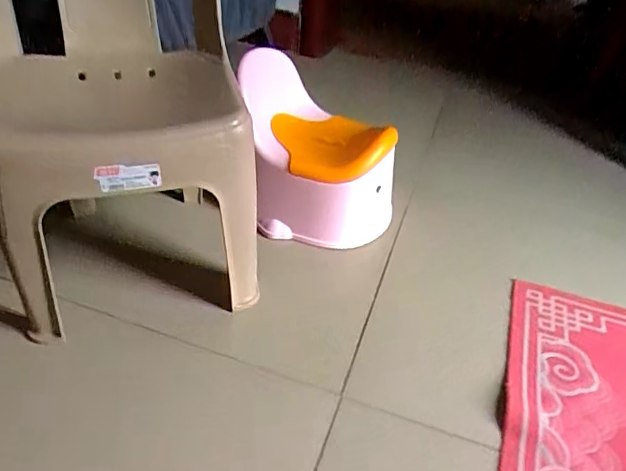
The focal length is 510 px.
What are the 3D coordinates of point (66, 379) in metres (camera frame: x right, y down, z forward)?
(-0.374, 0.218, 0.778)

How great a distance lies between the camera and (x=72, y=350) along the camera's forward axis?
795mm

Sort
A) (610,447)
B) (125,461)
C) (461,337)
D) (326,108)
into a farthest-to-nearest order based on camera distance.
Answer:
(326,108), (461,337), (125,461), (610,447)

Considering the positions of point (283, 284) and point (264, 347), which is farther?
point (283, 284)

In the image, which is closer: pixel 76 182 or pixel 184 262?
pixel 76 182

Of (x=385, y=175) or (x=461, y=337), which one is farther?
(x=385, y=175)

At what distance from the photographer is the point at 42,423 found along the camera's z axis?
78.5 centimetres

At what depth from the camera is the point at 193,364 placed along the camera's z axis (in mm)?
781

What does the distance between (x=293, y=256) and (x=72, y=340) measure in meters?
0.400

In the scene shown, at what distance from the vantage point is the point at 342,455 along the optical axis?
656 millimetres

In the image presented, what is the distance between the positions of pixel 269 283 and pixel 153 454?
0.340 meters

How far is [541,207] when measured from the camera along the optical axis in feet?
3.673

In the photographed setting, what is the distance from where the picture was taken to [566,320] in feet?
2.901

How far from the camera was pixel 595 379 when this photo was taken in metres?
0.790

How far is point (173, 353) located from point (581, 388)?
2.042 feet

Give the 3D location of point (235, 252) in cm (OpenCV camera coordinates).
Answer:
(-13.4, 2.9, 88.9)

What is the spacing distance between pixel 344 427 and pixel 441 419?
0.527 ft

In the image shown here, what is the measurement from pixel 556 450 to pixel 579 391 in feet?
0.406

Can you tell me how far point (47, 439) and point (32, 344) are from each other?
0.152m

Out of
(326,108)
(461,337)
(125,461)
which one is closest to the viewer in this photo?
(125,461)

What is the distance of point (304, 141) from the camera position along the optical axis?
3.242 feet

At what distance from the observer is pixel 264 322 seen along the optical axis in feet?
2.662

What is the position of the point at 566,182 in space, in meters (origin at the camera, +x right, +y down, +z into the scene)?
(0.559, -0.118, 1.132)
